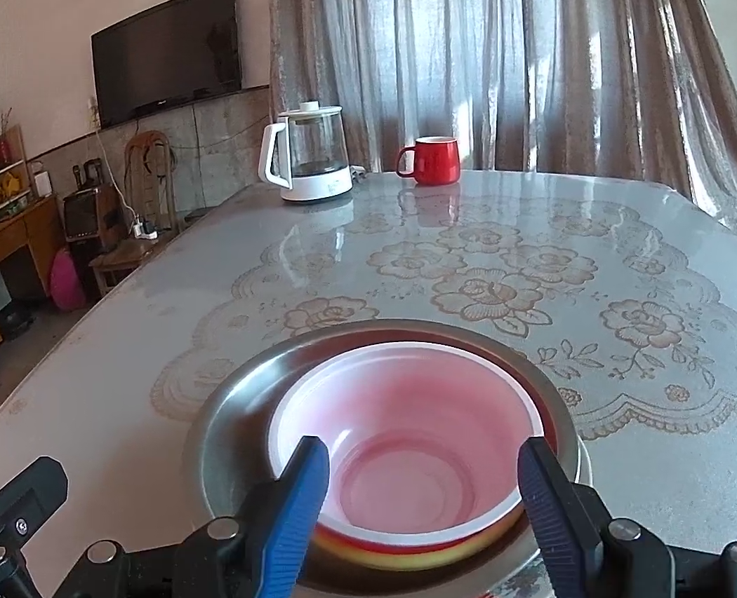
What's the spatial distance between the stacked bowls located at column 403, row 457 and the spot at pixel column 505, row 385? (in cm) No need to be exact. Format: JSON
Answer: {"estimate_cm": 7}
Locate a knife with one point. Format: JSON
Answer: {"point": null}
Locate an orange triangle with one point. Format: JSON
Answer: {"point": null}
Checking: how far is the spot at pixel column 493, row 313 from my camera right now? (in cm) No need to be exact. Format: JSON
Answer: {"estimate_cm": 38}
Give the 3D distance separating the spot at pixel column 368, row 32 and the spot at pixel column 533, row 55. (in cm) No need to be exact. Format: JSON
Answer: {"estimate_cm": 71}
